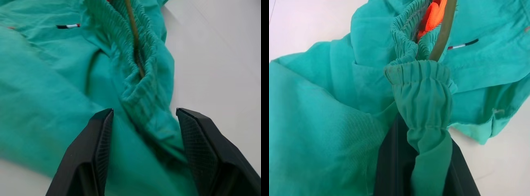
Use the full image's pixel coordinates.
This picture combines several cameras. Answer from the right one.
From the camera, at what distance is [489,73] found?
14.1cm

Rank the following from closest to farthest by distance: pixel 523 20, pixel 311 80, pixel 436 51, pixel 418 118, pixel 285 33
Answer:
1. pixel 418 118
2. pixel 436 51
3. pixel 311 80
4. pixel 523 20
5. pixel 285 33

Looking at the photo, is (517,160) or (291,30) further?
(291,30)

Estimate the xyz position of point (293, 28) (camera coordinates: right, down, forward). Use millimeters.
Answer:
(-134, -88, 200)

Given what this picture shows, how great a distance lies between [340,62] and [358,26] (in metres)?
0.035

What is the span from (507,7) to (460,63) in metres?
0.077

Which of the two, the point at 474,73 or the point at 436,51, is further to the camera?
the point at 474,73

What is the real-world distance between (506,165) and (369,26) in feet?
0.574

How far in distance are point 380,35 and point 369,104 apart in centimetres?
6.4

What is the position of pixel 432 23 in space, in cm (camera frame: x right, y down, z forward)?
(2.4, -5.6, 12.0)

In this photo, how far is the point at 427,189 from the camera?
54 mm

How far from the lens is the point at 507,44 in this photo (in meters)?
0.150

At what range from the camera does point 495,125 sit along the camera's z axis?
5.35 inches

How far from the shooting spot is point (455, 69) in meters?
0.145

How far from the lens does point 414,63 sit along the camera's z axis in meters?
0.063

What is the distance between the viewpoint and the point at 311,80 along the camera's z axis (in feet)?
0.398

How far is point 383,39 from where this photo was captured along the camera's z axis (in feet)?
0.441
